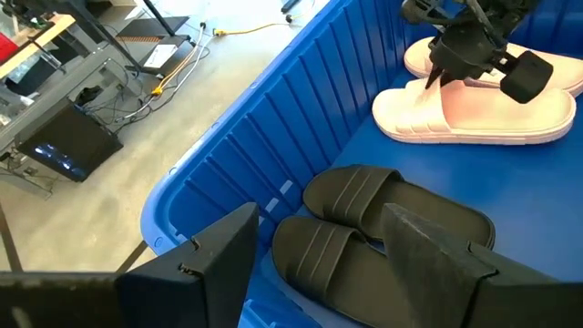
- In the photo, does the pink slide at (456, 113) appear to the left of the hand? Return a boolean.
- False
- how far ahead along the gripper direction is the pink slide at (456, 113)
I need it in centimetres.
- Roughly 31 cm
